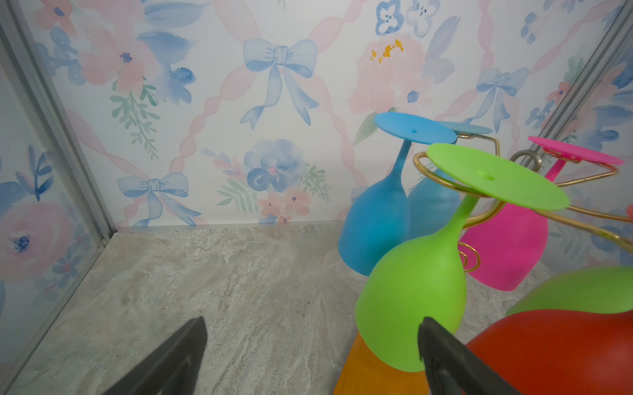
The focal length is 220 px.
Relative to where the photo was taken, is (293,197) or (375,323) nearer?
(375,323)

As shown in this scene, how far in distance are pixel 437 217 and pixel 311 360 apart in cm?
28.6

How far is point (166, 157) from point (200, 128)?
99mm

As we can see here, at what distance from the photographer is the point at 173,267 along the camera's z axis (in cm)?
45.8

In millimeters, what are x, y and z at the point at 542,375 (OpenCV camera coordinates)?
(149, 104, 143)

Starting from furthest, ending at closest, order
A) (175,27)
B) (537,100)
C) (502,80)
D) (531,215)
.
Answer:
(537,100), (502,80), (175,27), (531,215)

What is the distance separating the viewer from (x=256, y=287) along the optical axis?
17.62 inches

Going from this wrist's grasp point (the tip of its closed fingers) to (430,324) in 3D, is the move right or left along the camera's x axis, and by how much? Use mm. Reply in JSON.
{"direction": "right", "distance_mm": 47}

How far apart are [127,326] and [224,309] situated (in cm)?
14.7

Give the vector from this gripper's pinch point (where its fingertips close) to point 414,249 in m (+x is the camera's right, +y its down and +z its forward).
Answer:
(0.083, -0.016, 0.083)

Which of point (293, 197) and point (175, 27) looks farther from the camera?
point (293, 197)

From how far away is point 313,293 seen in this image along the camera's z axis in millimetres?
454

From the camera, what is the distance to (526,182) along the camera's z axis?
0.428 ft

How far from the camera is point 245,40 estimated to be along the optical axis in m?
0.41

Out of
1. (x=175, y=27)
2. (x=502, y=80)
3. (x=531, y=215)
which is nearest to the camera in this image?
(x=531, y=215)

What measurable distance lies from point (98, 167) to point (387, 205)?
580mm

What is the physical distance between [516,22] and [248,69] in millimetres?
596

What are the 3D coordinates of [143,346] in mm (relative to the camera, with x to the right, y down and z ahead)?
(-259, 206, 341)

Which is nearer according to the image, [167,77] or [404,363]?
[404,363]

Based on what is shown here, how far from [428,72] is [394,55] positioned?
9.8 cm

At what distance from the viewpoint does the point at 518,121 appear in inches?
25.02

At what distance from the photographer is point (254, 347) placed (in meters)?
0.36

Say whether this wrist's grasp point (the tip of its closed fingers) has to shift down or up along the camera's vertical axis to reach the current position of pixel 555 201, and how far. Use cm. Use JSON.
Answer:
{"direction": "up", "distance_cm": 5.2}

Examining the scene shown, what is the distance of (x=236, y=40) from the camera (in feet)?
1.34

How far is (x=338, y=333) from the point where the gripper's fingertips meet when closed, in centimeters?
34.9

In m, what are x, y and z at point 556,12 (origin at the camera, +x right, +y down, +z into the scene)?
(0.549, -0.401, 0.499)

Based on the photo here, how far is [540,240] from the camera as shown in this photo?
0.28m
